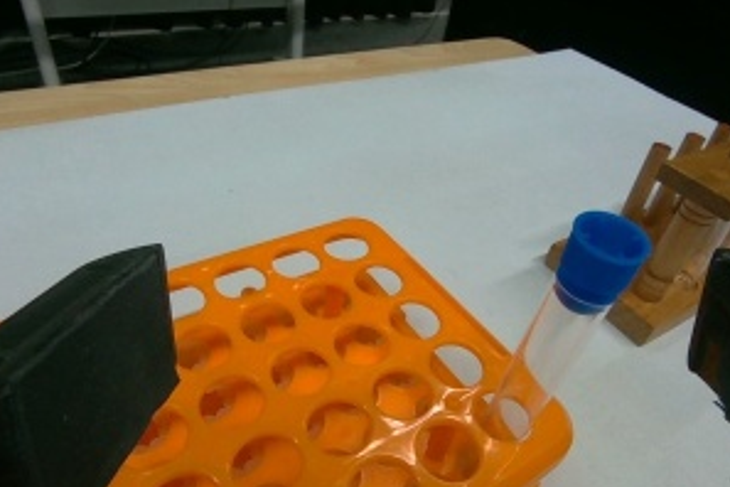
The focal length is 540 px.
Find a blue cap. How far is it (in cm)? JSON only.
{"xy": [608, 252], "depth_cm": 11.2}
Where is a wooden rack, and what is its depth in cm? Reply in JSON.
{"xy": [718, 195], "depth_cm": 21.1}
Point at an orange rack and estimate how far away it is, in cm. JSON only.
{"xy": [318, 441], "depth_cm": 15.3}
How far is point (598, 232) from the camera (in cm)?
11.5
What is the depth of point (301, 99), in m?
0.412
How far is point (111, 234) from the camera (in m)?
0.269
